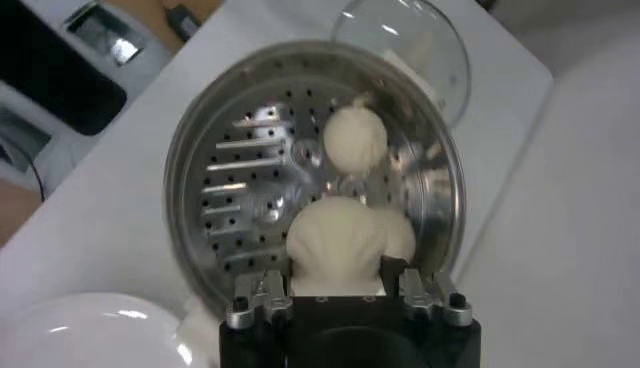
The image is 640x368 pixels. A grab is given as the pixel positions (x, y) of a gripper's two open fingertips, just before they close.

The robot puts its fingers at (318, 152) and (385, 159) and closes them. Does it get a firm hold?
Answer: Yes

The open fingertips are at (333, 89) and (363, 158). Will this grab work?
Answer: No

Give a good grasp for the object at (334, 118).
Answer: [[327, 111], [375, 173]]

